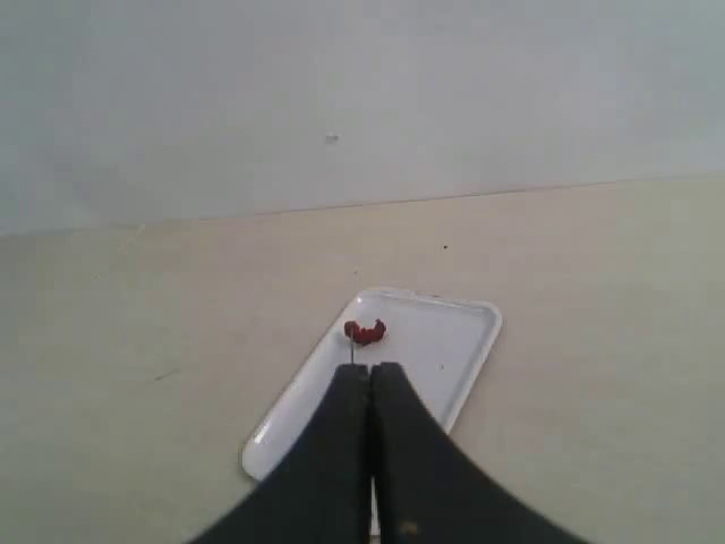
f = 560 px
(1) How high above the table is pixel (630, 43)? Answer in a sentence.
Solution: Its height is 16.8 centimetres.
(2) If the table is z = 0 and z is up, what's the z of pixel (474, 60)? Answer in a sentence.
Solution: Its height is 18.7 centimetres.
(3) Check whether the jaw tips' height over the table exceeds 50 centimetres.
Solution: No.
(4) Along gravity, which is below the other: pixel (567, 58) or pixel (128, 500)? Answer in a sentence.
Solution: Pixel (128, 500) is lower.
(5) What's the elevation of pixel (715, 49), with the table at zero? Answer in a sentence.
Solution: Its height is 14.4 centimetres.
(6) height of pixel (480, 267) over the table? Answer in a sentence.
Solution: It's 0.0 centimetres up.
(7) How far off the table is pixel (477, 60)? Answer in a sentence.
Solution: It's 18.6 centimetres up.
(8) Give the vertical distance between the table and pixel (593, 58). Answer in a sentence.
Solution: Its height is 16.1 centimetres.
